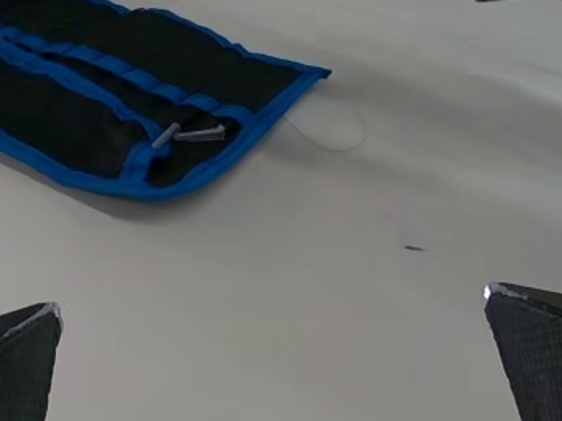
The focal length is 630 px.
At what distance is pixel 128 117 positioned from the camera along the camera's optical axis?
0.312m

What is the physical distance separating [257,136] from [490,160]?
0.127 m

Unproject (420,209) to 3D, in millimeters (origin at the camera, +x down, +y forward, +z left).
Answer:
(0, 311, -66)

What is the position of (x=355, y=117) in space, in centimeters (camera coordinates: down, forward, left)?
(-5.2, 36.4, -4.1)

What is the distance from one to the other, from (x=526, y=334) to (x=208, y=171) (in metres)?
0.214

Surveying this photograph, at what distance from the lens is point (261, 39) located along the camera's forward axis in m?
0.417

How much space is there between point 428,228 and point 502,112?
0.126 m

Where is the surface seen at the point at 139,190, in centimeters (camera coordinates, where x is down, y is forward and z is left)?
(-0.9, 27.4, 6.2)

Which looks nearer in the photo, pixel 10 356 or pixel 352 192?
pixel 10 356

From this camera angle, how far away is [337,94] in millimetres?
379

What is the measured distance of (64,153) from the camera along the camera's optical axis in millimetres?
285

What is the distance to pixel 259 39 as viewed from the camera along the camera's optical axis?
41.7cm

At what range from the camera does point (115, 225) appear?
0.267 m

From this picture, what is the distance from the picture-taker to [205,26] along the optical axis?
1.376ft

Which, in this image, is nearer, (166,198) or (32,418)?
(32,418)

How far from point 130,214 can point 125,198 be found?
1.1cm

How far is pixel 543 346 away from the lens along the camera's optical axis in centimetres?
8.9

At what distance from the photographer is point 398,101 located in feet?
1.260

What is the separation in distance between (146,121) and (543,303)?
25.2cm

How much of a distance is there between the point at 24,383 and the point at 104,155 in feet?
0.720
